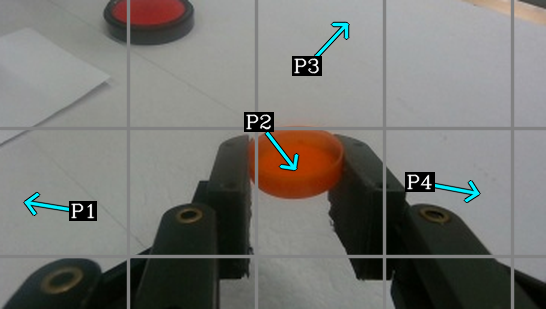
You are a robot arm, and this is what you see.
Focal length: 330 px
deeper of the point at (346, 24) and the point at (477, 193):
point at (346, 24)
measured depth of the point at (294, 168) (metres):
0.08
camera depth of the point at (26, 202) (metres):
0.15
